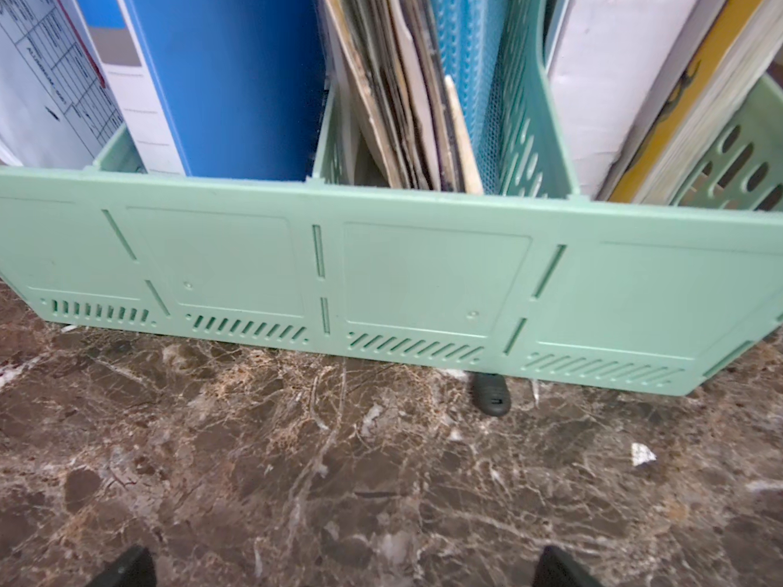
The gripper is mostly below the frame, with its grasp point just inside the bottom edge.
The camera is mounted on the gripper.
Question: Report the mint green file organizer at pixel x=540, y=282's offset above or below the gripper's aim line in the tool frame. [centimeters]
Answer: Up: 4.4cm.

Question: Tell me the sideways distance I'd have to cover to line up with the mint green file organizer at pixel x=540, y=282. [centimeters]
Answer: Right: 7.1cm.

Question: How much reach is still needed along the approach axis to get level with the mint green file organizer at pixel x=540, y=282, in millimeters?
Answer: Roughly 70mm.

